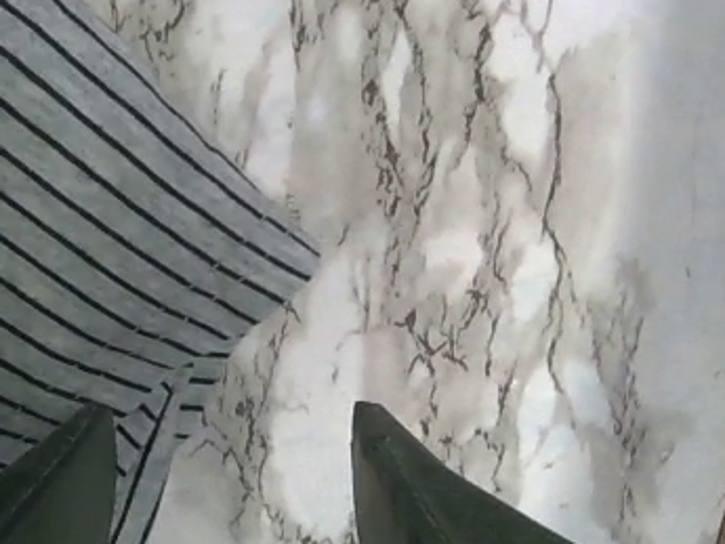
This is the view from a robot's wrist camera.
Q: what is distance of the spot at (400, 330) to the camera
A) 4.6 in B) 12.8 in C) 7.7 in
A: C
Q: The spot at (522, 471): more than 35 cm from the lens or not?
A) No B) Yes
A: A
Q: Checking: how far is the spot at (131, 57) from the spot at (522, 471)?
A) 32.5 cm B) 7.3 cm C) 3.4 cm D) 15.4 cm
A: D
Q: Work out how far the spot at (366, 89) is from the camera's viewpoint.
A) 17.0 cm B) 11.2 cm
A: A
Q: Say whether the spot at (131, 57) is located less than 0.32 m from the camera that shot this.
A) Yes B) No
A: A
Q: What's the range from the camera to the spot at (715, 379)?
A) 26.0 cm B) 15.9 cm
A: A
